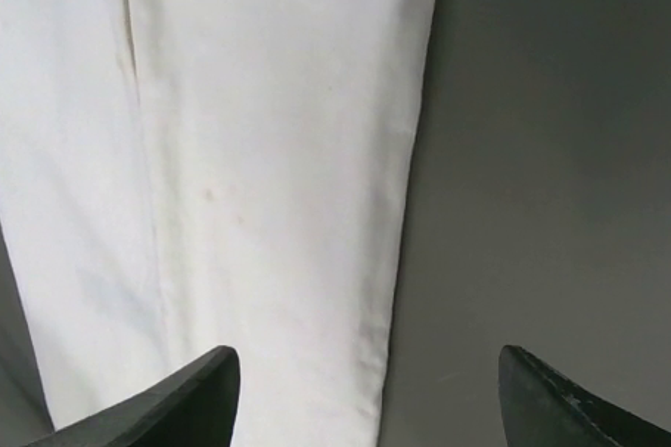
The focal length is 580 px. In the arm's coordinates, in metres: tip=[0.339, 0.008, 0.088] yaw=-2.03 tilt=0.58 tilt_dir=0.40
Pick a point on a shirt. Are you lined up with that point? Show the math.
Shirt: pixel (220, 171)
Where the gripper would land: (464, 242)
Gap right in the picture ≈ -0.099 m
Gap up in the picture ≈ 0.015 m
Picture right, in the arm's axes = (cos(yaw), sin(yaw)) = (cos(-2.03), sin(-2.03)) = (-0.443, -0.896)
Picture up, in the arm's axes = (-sin(yaw), cos(yaw)) = (0.896, -0.443)
Move = gap right × picture right + gap up × picture up = -0.099 × (-0.443, -0.896) + 0.015 × (0.896, -0.443) = (0.057, 0.082) m
New position = tip + move = (0.339, 0.008) + (0.057, 0.082) = (0.396, 0.090) m
Length of the move = √(0.057² + 0.082²) = 0.100 m
Lined up (within 0.02 m)? 0.100 ≥ 0.02, so no
